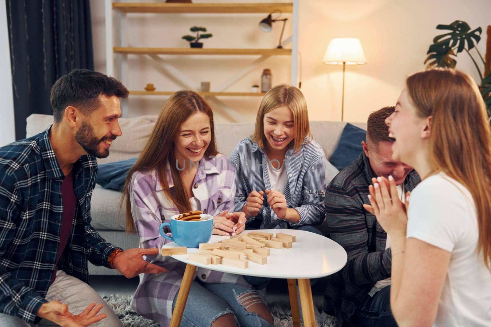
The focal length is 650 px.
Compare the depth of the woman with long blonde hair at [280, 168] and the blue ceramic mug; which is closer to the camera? Closer: the blue ceramic mug
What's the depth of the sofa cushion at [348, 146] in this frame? It's about 3.07m away.
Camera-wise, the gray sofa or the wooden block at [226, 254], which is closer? Closer: the wooden block
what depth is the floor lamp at Roughly 3.92m from the viewpoint.
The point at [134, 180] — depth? 2.11m, roughly.
